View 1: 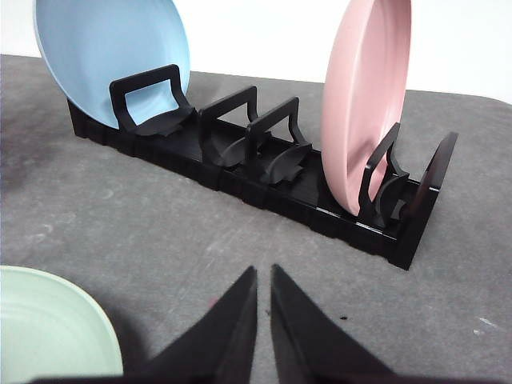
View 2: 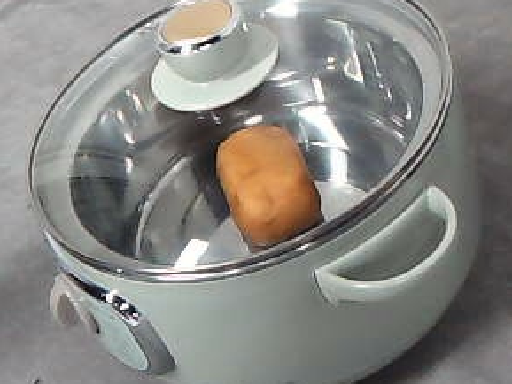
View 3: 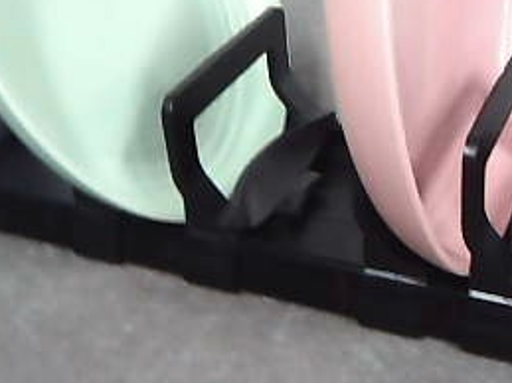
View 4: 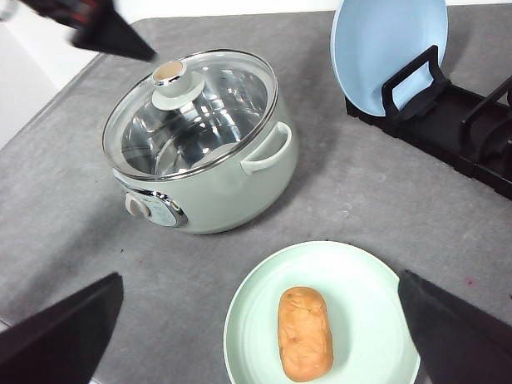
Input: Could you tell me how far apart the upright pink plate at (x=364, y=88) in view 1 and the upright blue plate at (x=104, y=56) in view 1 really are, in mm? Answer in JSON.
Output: {"answer_mm": 293}
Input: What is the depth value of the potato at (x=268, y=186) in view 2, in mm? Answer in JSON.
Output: {"answer_mm": 451}
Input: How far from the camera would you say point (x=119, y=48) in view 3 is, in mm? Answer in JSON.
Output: {"answer_mm": 389}
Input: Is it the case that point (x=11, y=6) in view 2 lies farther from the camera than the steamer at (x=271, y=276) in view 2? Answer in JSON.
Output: {"answer": true}
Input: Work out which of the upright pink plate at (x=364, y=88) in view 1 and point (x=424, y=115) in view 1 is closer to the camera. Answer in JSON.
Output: {"answer": "upright pink plate at (x=364, y=88) in view 1"}
